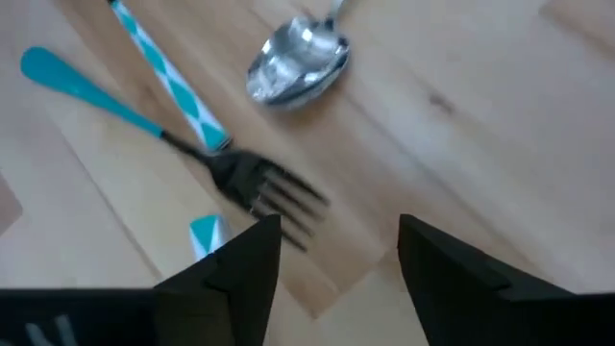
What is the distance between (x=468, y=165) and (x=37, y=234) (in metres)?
0.219

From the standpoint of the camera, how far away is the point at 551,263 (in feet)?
0.371

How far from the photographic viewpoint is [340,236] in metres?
0.131

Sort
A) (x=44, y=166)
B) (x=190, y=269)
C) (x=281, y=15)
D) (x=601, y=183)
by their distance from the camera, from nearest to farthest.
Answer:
(x=190, y=269)
(x=601, y=183)
(x=281, y=15)
(x=44, y=166)

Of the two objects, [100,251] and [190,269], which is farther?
[100,251]

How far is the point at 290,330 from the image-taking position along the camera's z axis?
0.430 feet

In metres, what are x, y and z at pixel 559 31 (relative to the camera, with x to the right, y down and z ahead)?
(0.097, -0.056, 0.121)

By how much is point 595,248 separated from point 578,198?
0.018m

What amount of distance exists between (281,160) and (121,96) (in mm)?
98

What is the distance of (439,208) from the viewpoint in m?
0.124

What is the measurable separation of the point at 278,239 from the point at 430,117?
80 mm

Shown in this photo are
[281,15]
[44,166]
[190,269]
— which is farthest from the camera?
[44,166]

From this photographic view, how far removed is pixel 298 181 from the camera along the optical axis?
137 millimetres

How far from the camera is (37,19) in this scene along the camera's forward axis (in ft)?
0.611

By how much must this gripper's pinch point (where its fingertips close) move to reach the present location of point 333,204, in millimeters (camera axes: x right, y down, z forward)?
(-2, -5, 24)

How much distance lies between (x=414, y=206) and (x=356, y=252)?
0.030m

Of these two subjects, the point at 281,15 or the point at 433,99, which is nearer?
the point at 433,99

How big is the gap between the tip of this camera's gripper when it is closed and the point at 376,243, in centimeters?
2.6

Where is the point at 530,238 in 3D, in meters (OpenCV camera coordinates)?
(0.081, 0.025, 0.115)

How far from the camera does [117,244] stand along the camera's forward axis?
0.155m

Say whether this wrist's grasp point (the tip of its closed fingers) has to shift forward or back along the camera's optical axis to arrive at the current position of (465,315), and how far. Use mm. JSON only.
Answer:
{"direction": "back", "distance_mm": 41}

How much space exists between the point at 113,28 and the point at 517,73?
0.204 metres

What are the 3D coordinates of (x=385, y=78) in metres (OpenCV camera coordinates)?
(0.031, -0.041, 0.135)

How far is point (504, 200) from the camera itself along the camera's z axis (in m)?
0.119

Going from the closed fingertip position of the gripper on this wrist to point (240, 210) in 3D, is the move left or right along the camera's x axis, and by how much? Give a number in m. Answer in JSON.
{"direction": "left", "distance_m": 0.044}

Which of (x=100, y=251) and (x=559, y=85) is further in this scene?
(x=100, y=251)

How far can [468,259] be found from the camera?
0.238ft
